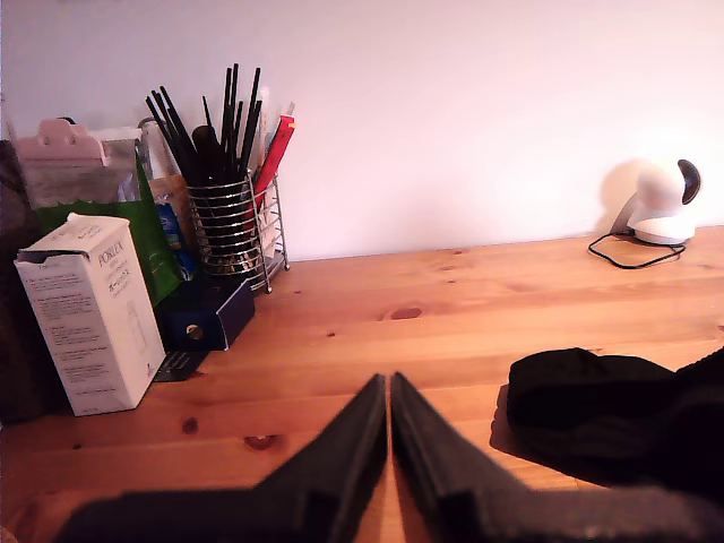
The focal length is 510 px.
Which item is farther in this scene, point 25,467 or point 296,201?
point 296,201

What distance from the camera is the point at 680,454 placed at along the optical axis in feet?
1.098

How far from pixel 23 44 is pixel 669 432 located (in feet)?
2.922

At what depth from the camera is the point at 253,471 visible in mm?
376

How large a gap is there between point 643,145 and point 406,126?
13.63 inches

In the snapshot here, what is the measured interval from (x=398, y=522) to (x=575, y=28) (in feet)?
2.211

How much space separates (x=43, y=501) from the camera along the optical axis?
1.217 ft

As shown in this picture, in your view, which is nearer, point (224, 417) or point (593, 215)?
point (224, 417)

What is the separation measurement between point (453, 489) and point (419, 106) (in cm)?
74.1

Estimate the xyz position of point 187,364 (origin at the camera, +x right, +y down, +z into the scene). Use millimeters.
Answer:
(-196, 87, 536)

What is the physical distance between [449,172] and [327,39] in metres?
0.260

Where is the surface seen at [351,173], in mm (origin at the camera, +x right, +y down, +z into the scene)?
(-37, -170, 798)

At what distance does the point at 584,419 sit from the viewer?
36.5 cm

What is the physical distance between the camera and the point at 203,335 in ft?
1.823

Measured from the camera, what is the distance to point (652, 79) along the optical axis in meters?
0.716

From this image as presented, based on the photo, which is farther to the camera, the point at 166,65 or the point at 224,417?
the point at 166,65

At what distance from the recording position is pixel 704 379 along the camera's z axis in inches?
13.61

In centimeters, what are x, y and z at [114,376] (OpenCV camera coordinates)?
(-23.3, 8.5, 46.1)

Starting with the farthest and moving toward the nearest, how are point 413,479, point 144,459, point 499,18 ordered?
point 499,18 → point 144,459 → point 413,479

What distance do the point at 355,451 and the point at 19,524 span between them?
38.4 cm

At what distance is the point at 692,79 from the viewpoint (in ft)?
2.339

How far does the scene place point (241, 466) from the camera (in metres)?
0.381

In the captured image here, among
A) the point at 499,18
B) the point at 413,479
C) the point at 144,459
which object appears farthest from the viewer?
the point at 499,18
